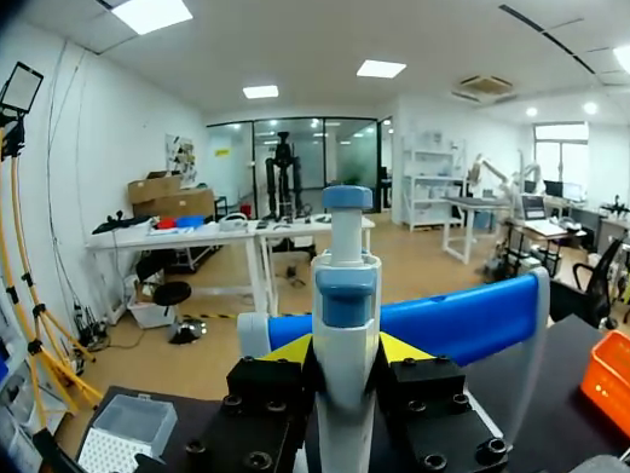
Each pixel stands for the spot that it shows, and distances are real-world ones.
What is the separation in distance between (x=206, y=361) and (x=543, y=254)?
3.222 meters

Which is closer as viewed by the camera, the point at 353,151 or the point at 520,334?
the point at 520,334

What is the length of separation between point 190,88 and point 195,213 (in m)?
2.336

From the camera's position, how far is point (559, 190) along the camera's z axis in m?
3.448

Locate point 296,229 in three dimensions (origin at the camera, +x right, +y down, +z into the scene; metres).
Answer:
(-0.119, -0.047, 1.689)

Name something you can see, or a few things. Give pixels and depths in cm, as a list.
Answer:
- pipette (345, 300): 8.1 cm

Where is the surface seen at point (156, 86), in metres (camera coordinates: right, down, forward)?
(-2.435, -2.202, 2.801)

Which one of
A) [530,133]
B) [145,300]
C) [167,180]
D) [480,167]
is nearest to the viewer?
[145,300]

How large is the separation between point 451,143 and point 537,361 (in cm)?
504.7

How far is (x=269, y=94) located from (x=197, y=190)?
235.3 centimetres

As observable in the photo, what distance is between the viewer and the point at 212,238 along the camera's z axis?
1.611m

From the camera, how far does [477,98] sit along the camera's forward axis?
11.332ft

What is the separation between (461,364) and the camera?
178mm

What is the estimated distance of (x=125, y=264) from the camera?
2300 millimetres

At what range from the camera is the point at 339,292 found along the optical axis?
81 mm

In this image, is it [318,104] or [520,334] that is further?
[318,104]

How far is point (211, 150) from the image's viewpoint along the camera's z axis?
213.82 inches

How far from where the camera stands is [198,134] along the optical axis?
482.2 centimetres
